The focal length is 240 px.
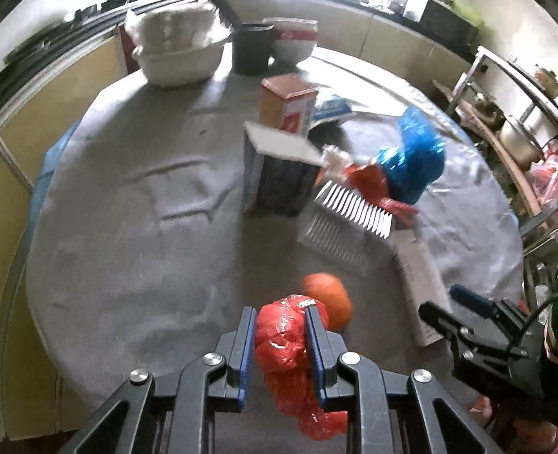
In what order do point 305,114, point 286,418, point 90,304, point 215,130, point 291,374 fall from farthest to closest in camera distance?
point 215,130
point 305,114
point 90,304
point 286,418
point 291,374

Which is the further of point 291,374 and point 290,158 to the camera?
point 290,158

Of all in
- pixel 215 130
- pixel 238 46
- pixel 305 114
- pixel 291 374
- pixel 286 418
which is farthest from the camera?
pixel 238 46

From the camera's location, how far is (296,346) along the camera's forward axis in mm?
102

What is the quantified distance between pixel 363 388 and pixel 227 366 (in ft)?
0.15

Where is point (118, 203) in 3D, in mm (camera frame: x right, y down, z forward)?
(-175, -30, 221)

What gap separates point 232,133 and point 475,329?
0.39 metres

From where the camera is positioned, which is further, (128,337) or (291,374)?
(128,337)

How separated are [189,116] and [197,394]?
1.137 ft

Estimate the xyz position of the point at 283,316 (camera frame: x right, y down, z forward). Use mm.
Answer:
(2, 44, 114)

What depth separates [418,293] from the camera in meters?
0.21

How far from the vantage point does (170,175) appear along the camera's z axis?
24.7cm

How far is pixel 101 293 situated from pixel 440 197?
42.9 centimetres

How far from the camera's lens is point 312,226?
0.770 feet

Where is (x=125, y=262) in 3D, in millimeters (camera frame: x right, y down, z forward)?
(-144, 30, 191)

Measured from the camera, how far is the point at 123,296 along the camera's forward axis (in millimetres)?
175

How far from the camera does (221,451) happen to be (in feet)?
0.40

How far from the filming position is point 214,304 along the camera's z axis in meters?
0.18

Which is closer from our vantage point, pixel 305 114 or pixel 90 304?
pixel 90 304

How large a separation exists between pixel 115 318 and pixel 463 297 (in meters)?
0.33

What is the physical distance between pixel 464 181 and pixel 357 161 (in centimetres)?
23.0

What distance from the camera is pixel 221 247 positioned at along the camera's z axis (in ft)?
0.69

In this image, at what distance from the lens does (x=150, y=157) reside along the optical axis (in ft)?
0.85
